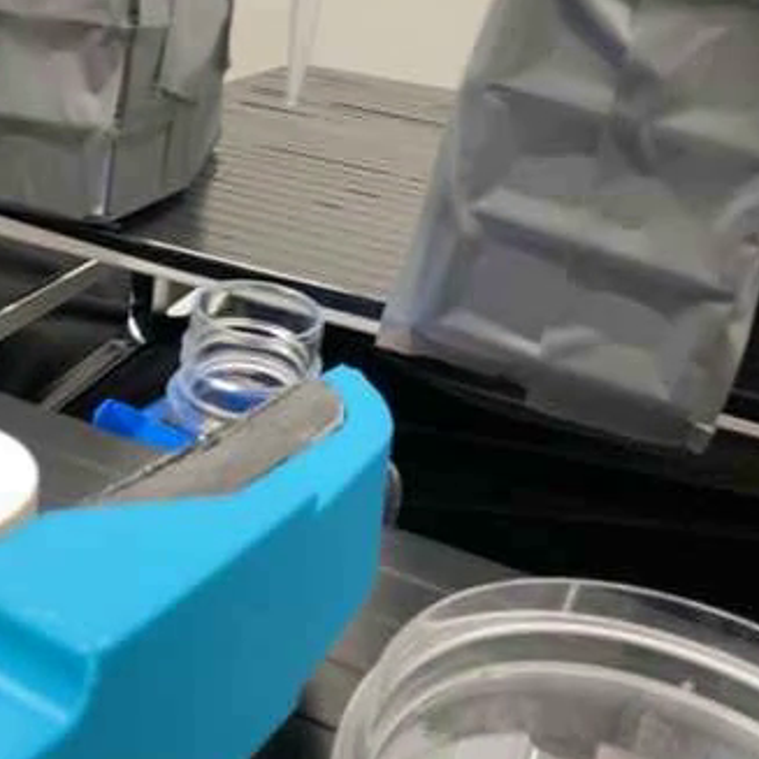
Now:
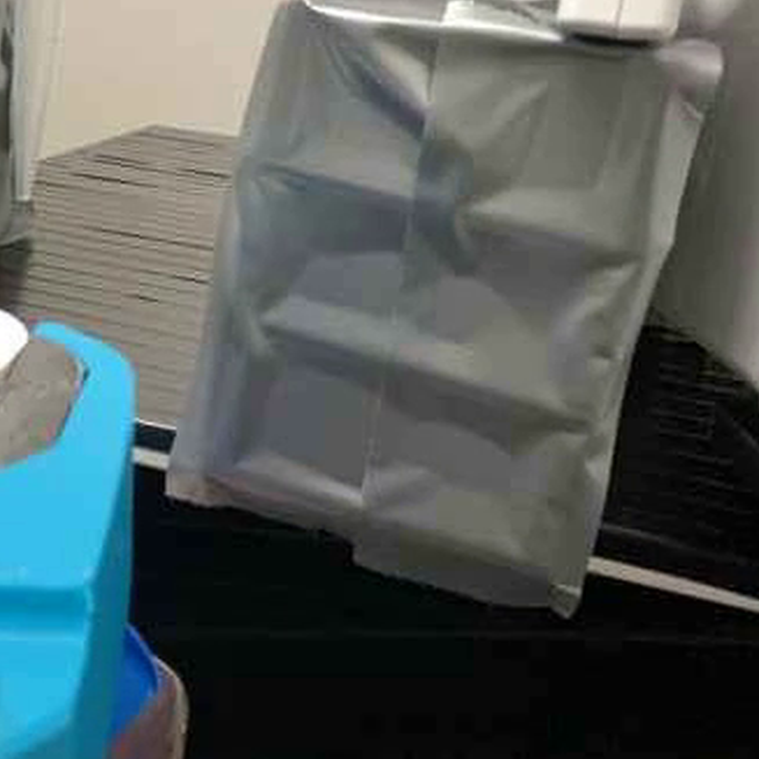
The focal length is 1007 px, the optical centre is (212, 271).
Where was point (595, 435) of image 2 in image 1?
[738, 305]
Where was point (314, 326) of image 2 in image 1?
[515, 212]
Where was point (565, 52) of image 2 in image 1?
[743, 2]
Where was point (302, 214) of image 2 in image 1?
[515, 124]
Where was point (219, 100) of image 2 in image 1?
[355, 42]
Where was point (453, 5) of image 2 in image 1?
out of view
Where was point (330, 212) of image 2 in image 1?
[538, 122]
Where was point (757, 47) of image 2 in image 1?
out of view
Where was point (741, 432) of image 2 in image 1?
out of view
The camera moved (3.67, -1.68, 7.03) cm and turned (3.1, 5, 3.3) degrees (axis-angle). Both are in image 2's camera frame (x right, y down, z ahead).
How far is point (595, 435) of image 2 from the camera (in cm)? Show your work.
Match in image 1: (738, 305)
Lens distortion: too large to triangulate
Depth ≈ 20.6 cm
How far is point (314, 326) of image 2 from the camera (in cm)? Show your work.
Match in image 1: (515, 212)
Lens distortion: small
With the camera's turn undone = (515, 212) rotated by (-3.1, -5, -3.3) degrees = (419, 253)
Shift in x = 419 - 314 = 105 px
Pixels from centre = 419 - 212 = 207 px
Depth = (focal length × move right - pixels from centre × move ahead) / shift = (1007 × 3.67 - 207 × 7.03) / 105 = (3695.69 - 1455.21) / 105 = 2240.48 / 105 = 21.3 cm
